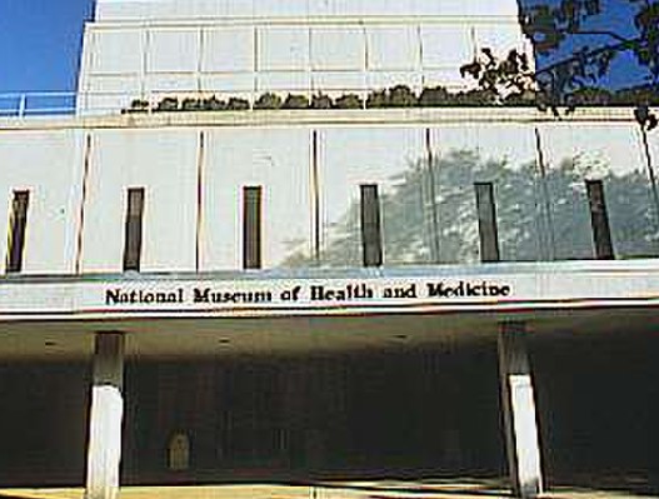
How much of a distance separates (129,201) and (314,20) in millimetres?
18250

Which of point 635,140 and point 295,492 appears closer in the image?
point 295,492

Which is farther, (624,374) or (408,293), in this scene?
(624,374)

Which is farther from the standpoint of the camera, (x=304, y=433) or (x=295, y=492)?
(x=304, y=433)

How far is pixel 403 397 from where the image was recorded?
22.0 metres

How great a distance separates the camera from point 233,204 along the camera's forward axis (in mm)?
21285

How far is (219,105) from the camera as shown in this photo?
28.9m

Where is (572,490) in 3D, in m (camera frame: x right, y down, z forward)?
(4.97, 4.95, 15.09)

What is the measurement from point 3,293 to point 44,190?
315 inches

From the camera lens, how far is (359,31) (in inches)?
1410

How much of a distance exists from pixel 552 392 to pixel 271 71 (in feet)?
65.4

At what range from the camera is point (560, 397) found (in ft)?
72.4

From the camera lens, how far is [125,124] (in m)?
22.3

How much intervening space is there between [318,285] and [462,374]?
9.10 m

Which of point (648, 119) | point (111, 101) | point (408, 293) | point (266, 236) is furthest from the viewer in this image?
point (111, 101)

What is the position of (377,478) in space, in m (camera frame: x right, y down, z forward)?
(1.16, 5.60, 18.05)

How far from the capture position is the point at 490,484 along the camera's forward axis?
16.7 meters

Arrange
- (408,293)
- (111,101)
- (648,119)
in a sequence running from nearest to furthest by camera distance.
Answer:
(648,119) → (408,293) → (111,101)

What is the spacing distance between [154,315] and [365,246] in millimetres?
8471

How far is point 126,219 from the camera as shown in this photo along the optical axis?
21.3 metres

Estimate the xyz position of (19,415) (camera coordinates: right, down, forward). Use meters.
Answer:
(-9.37, 5.03, 22.35)

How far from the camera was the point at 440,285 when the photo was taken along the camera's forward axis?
14154mm

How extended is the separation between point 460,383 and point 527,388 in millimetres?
7056
